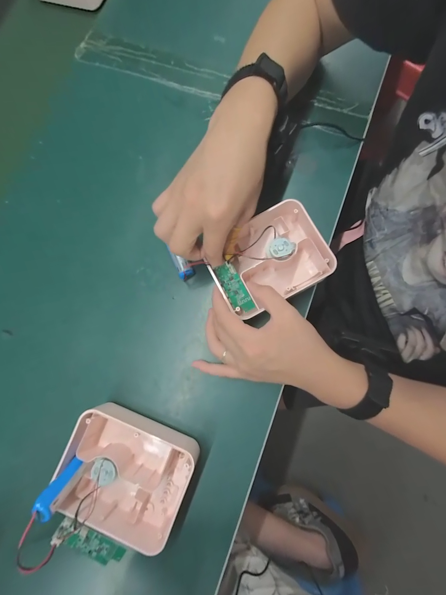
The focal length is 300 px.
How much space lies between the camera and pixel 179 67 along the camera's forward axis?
16.59 inches

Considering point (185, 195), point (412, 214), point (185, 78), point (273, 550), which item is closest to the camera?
point (185, 195)

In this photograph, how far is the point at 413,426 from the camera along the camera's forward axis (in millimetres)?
288

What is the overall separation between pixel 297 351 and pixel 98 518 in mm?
256

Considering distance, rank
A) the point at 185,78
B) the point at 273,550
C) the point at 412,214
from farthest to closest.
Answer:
the point at 273,550
the point at 185,78
the point at 412,214

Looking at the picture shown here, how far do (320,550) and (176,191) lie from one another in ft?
2.527

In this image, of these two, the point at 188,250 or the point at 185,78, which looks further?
the point at 185,78

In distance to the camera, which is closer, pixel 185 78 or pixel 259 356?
pixel 259 356

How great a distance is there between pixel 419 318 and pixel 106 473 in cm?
40.2

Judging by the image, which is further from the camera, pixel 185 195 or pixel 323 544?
pixel 323 544

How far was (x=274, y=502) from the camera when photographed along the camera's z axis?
78.8 centimetres

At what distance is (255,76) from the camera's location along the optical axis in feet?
0.880

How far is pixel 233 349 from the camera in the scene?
0.998 feet

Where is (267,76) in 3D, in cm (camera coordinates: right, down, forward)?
(4.2, -20.5, 26.5)

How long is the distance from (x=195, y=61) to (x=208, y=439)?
20.05 inches

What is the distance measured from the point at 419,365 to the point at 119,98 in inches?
22.16

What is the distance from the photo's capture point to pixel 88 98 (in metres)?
0.426

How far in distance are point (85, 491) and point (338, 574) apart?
597 mm

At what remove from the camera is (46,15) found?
48.5 centimetres

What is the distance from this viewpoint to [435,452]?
29.4 centimetres

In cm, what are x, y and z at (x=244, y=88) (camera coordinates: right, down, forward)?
(2.1, -19.7, 27.0)

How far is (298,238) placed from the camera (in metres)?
0.359

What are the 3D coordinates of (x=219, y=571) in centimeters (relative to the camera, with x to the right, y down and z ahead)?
(-0.3, 28.0, 31.6)
